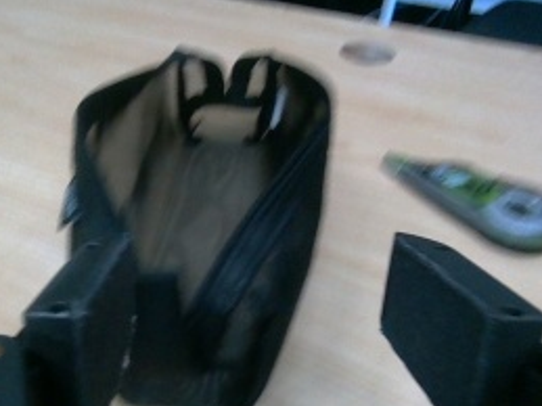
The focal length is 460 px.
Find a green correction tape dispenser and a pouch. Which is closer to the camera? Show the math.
Green correction tape dispenser: at (515, 214), depth ≈ 24.1 cm
Pouch: at (201, 149), depth ≈ 30.4 cm
Comparison: 24.1 < 30.4
Closer: green correction tape dispenser
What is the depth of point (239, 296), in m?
0.146
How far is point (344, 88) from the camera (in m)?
0.370
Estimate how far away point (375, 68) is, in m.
0.399
